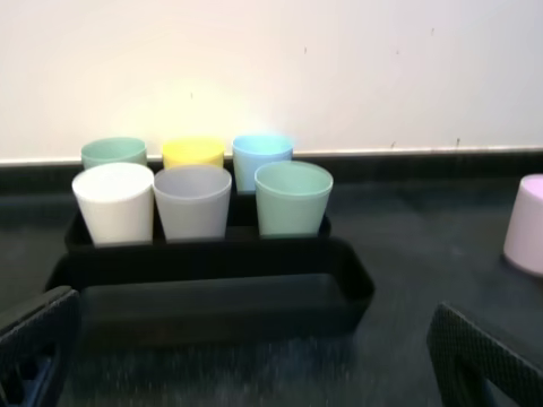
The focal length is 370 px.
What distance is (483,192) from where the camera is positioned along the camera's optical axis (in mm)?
563

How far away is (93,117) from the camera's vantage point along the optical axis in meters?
0.45

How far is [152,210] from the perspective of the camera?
1.134 ft

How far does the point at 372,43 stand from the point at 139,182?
1.091 feet

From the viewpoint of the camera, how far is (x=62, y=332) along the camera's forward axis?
0.09 m

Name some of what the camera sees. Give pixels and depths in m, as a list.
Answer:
- tray (210,287): 0.346 m

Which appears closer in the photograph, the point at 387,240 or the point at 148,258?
the point at 148,258

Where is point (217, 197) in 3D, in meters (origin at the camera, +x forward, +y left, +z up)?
(0.328, 0.049, 0.006)

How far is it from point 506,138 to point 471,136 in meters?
0.06

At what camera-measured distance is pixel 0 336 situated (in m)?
0.07

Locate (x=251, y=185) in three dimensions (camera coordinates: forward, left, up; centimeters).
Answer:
(43.0, 2.4, 2.1)

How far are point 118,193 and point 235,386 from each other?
0.21m

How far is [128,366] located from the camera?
26.5cm

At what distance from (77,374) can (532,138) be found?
2.181 ft

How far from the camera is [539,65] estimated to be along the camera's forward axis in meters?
0.53

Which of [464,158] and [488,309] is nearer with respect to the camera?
[488,309]

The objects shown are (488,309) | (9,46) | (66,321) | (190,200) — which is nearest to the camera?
(66,321)

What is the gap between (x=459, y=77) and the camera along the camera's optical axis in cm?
51.5
